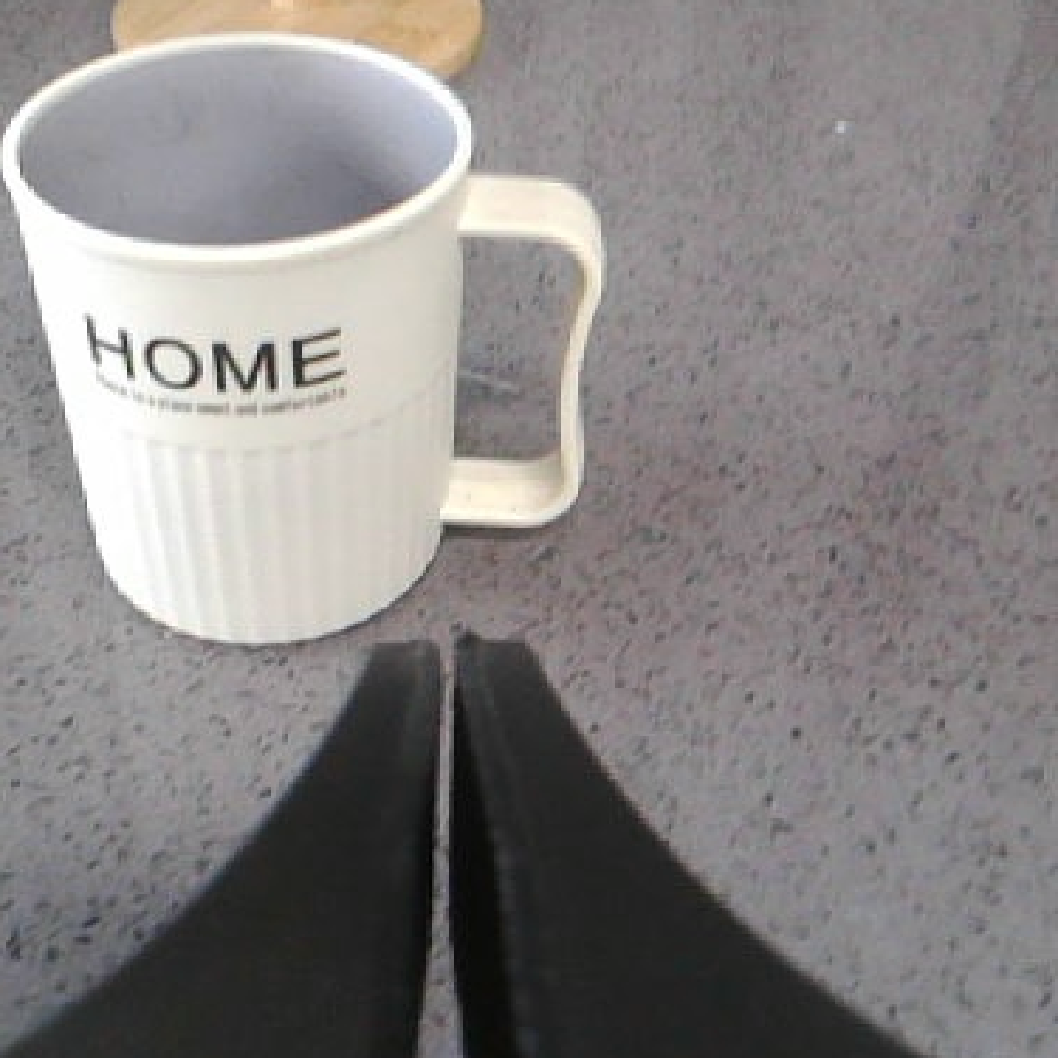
the cup at <252, 207> how wide
(in millimeters) Just the number.
103
